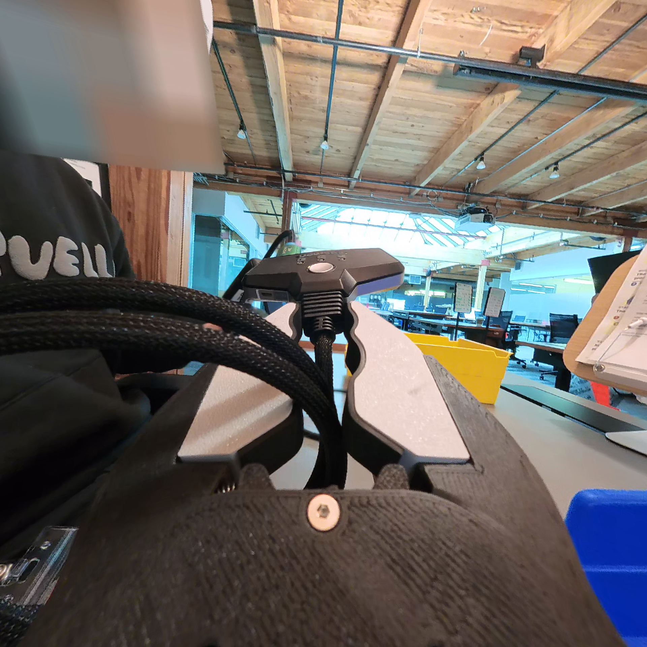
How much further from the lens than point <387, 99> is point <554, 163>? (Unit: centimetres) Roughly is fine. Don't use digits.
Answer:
One hundred thirty-six centimetres.
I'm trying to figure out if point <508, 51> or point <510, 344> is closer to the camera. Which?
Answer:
Point <508, 51>.
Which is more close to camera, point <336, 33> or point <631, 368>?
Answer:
Point <631, 368>.
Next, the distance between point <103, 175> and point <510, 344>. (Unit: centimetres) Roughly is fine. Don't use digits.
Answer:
Five hundred sixty-five centimetres.
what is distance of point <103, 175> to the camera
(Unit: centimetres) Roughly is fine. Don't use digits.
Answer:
Seventy-one centimetres.
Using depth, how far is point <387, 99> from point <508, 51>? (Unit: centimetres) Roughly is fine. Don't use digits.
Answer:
One hundred fifteen centimetres.
